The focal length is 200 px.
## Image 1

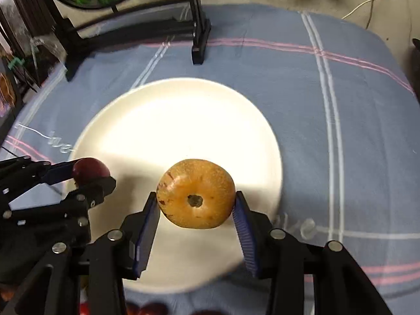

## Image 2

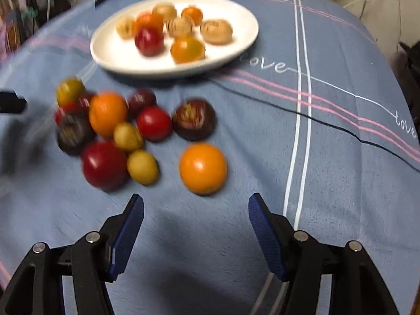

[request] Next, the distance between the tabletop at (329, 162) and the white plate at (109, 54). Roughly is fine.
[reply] Roughly 31 cm.
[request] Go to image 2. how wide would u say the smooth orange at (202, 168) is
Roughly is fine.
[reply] Roughly 4 cm.
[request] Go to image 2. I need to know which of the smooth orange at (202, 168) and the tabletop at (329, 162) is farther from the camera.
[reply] Farther: the tabletop
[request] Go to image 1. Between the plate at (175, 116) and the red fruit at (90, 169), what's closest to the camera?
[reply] The red fruit, it seems.
